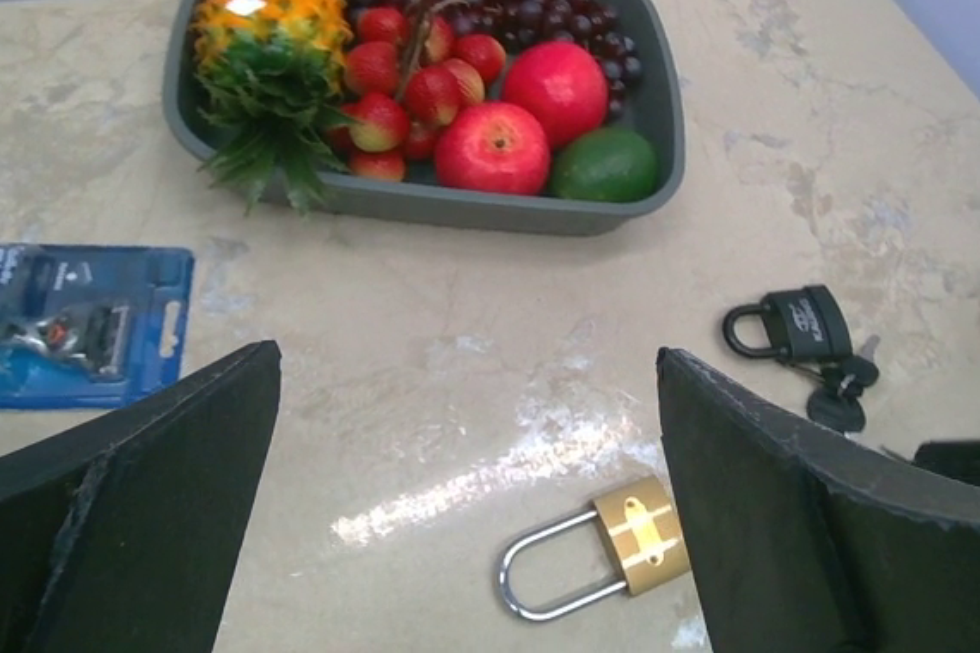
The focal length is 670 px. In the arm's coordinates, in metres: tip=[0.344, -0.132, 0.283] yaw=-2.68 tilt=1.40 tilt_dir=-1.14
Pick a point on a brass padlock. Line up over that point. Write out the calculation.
Brass padlock: at (638, 519)
Going straight down, the gripper lands at: (394, 544)
Error right in the picture ≈ 0.141 m
Error up in the picture ≈ 0.014 m
Picture right, in the arm's axes = (cos(yaw), sin(yaw)) = (cos(-2.68), sin(-2.68)) = (-0.895, -0.445)
Picture up, in the arm's axes = (-sin(yaw), cos(yaw)) = (0.445, -0.895)
Move = error right × picture right + error up × picture up = 0.141 × (-0.895, -0.445) + 0.014 × (0.445, -0.895) = (-0.120, -0.075) m
Target = tip + move = (0.344, -0.132) + (-0.120, -0.075) = (0.224, -0.207) m
Distance to move = √((-0.120)² + (-0.075)²) = 0.142 m
Lined up before the move (within 0.02 m)? 0.142 ≥ 0.02, so no
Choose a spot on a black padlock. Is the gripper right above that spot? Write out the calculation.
Black padlock: at (803, 320)
Going straight down, the gripper lands at: (394, 544)
Error right in the picture ≈ 0.276 m
Error up in the picture ≈ 0.149 m
Picture right, in the arm's axes = (cos(yaw), sin(yaw)) = (cos(-2.68), sin(-2.68)) = (-0.895, -0.445)
Picture up, in the arm's axes = (-sin(yaw), cos(yaw)) = (0.445, -0.895)
Move = error right × picture right + error up × picture up = 0.276 × (-0.895, -0.445) + 0.149 × (0.445, -0.895) = (-0.181, -0.256) m
Target = tip + move = (0.344, -0.132) + (-0.181, -0.256) = (0.163, -0.388) m
Distance to move = √((-0.181)² + (-0.256)²) = 0.314 m
Lined up (within 0.02 m)? 0.314 ≥ 0.02, so no
